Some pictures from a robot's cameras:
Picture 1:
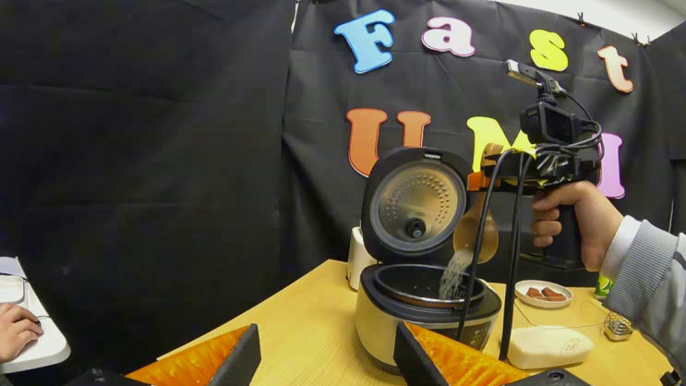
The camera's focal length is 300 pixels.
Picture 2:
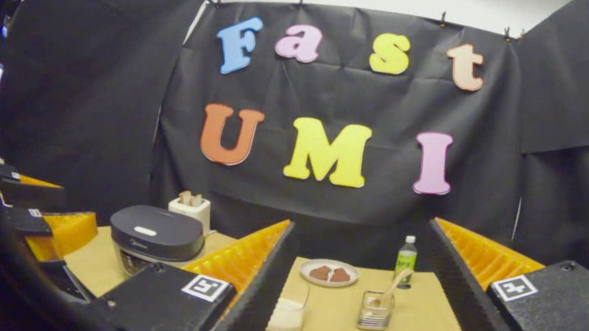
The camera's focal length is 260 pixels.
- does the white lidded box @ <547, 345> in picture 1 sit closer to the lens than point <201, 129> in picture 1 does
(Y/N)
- Y
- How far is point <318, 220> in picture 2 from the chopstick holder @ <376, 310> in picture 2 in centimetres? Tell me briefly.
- I'd say 62.6 centimetres.
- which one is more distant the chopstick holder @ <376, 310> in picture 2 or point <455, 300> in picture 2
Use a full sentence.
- The chopstick holder @ <376, 310> in picture 2 is the more distant one.
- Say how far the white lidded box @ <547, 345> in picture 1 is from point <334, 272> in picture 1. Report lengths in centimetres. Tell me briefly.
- It comes to 63.1 centimetres.
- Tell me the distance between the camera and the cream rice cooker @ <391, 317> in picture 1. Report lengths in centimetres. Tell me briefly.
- Estimated at 36.0 centimetres.
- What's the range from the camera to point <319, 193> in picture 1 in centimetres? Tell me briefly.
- Depth: 105.7 centimetres.
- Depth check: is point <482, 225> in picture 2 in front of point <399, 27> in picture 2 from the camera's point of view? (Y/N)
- Y
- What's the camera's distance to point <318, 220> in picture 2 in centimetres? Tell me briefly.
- I'd estimate 110.3 centimetres.
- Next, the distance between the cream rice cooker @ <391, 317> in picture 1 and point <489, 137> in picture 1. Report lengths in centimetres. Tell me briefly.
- Looks like 83.6 centimetres.
